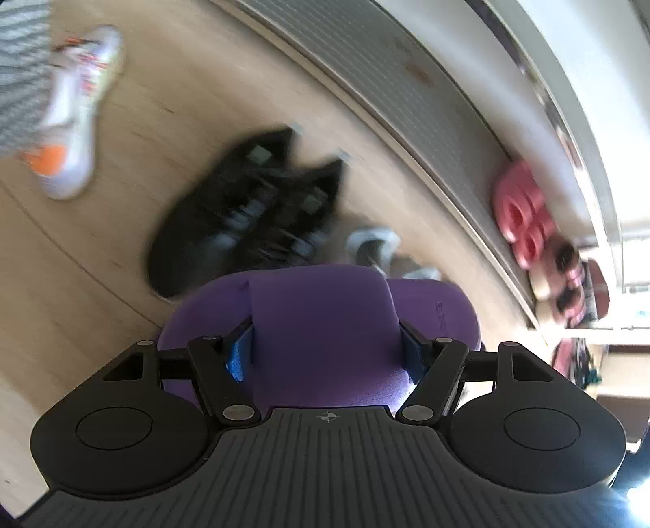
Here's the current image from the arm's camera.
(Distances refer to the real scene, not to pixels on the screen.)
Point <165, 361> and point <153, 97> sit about 38.9 centimeters from each other.
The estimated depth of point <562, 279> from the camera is 60.2 centimeters.
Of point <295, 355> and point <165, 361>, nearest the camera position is point <165, 361>.
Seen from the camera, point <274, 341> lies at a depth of 12.1 centimeters.
